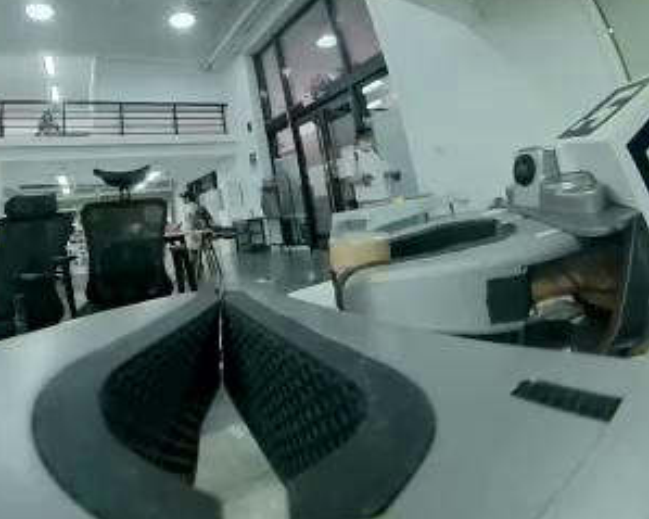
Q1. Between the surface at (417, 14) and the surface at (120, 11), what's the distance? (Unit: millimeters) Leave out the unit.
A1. 5657

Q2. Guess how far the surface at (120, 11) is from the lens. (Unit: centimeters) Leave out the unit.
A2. 426.8

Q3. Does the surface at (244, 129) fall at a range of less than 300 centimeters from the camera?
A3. Nope.

